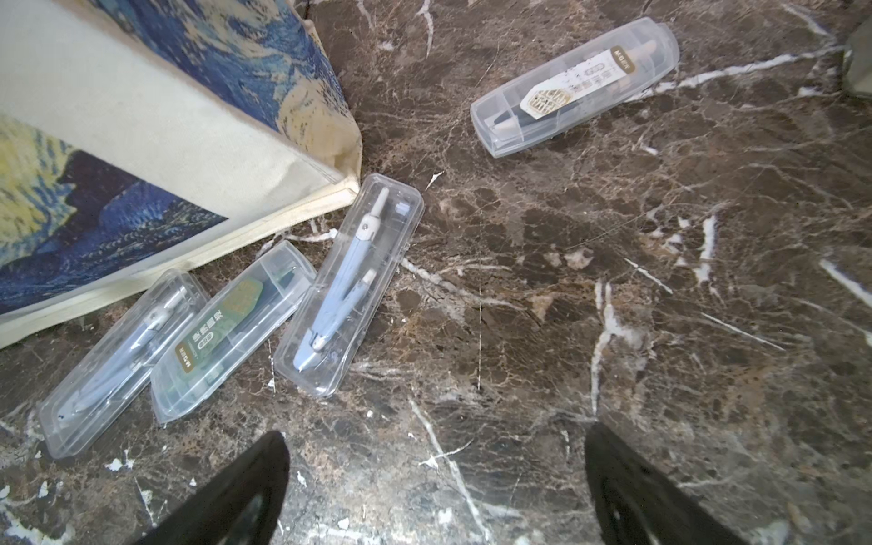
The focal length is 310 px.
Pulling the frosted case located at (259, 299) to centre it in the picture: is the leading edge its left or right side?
Right.

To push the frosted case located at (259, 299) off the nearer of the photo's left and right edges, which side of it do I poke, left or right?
Right.

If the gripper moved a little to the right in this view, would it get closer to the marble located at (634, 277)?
Yes.

